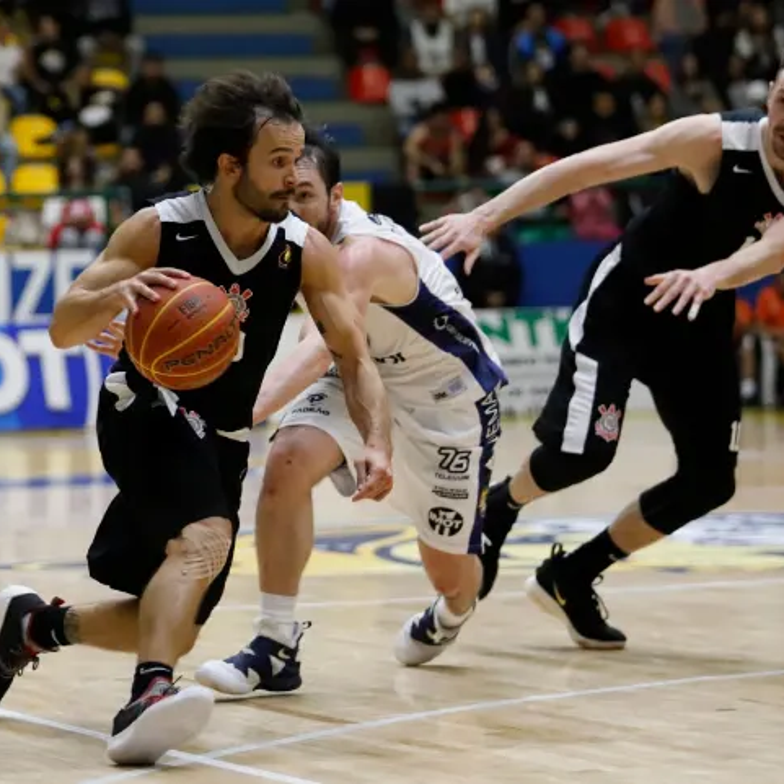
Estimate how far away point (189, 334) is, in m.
5.051
